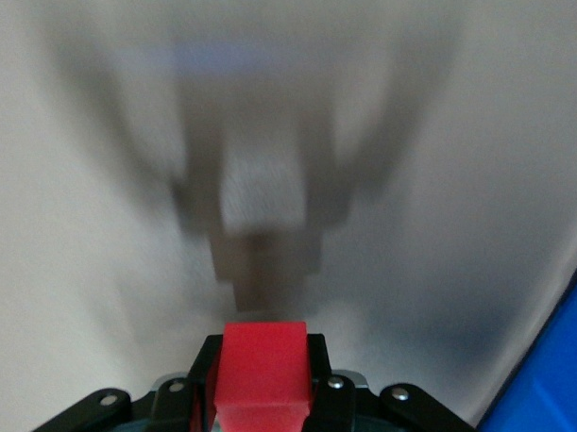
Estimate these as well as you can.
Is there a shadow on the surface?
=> Yes, there is.
Find which of the surface at (513, 386) and the red cube seen at (264, 379) lies farther from the camera.
=> The surface at (513, 386).
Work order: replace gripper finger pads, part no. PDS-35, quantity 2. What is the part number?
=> The part number is PDS-35.
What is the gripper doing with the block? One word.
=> Holding
Estimate how far from the lens the surface at (508, 397) is. [centimeters]
=> Approximately 28.0 centimetres.
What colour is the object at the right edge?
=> The object at the right edge is blue.
